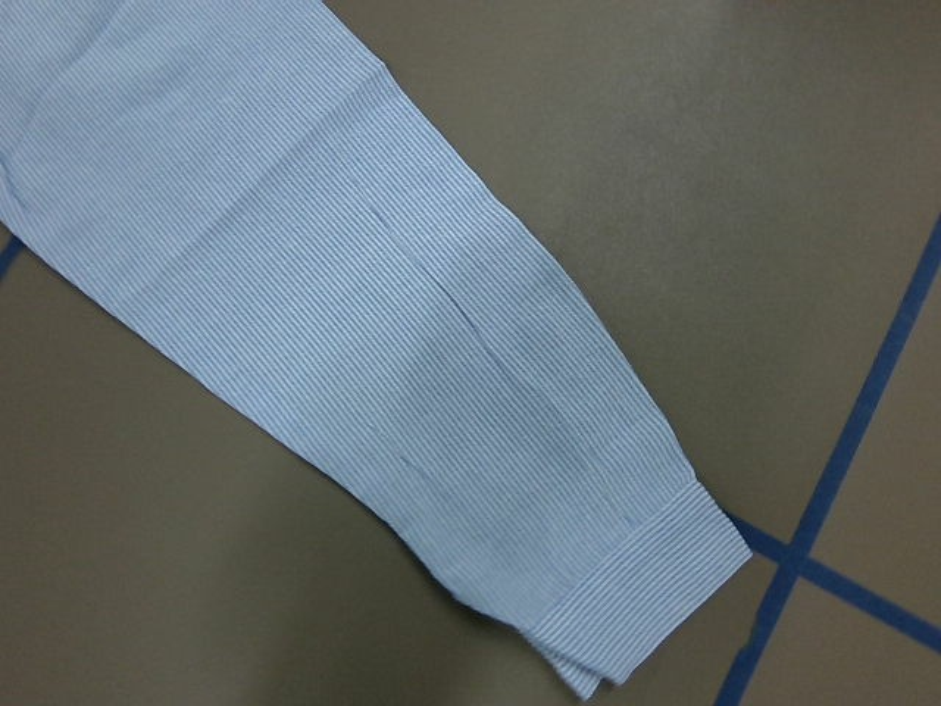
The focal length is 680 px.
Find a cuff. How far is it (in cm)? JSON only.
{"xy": [671, 565], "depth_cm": 31.0}
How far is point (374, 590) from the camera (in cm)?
30.9
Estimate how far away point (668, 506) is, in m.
0.31
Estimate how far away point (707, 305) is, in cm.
33.3
